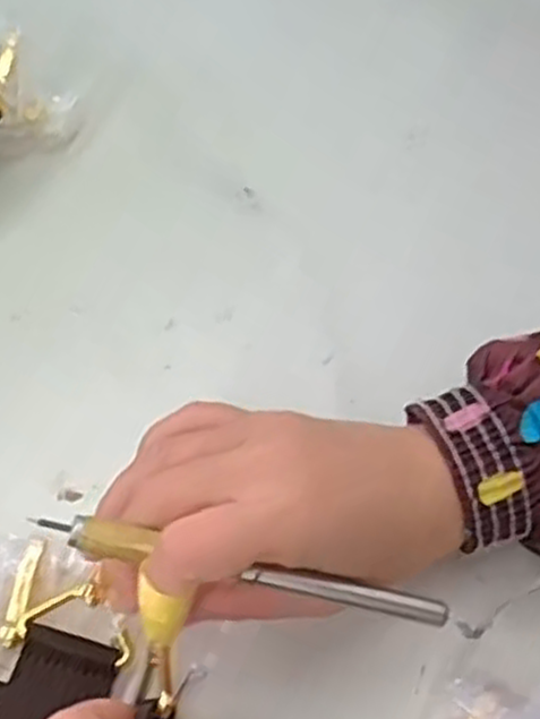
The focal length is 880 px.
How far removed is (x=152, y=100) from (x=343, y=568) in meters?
0.330

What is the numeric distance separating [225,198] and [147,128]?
2.76 inches

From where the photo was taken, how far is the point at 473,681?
0.299 m

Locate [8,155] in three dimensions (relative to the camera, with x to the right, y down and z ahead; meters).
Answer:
(-0.147, -0.115, 0.515)

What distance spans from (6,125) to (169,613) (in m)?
0.343

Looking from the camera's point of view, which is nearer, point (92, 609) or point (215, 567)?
point (215, 567)

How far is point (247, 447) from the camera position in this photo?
0.939 ft

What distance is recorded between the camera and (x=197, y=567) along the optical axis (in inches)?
10.16

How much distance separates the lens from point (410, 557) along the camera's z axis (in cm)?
29.7

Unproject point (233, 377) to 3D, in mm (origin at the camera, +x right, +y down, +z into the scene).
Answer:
(-16, 9, 406)

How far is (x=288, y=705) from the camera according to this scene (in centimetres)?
31.9

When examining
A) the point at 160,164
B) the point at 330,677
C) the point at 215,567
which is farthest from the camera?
the point at 160,164

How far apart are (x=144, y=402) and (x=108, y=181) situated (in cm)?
16.1

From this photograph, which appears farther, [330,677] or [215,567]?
[330,677]

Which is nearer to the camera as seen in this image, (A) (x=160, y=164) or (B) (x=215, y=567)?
(B) (x=215, y=567)

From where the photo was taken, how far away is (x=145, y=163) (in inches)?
19.85

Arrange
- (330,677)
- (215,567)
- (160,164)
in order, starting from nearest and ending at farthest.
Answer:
1. (215,567)
2. (330,677)
3. (160,164)

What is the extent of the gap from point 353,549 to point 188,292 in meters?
0.195

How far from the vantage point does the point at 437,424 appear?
31.5cm

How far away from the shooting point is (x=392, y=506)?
0.958 feet

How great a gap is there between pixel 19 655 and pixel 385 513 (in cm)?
14.8

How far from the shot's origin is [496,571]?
12.83 inches

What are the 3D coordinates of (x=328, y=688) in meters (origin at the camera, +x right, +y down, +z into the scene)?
(0.022, 0.123, 0.321)
